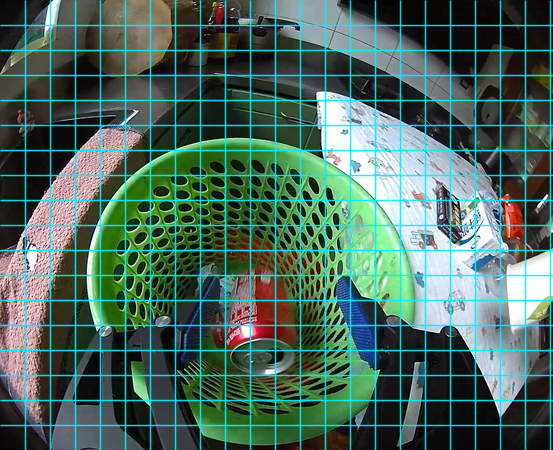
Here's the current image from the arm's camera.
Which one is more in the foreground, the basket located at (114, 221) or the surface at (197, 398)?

It looks like the surface at (197, 398) is nearer.

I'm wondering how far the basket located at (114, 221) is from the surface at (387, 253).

It comes to 244 mm.

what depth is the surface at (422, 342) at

Approximately 60 mm.

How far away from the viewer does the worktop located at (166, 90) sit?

Estimated at 351 mm.

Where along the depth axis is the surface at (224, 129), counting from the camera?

Roughly 610 mm.

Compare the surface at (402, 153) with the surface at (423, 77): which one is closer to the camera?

The surface at (402, 153) is nearer the lens.

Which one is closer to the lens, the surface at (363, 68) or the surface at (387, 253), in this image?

Should be the surface at (387, 253).

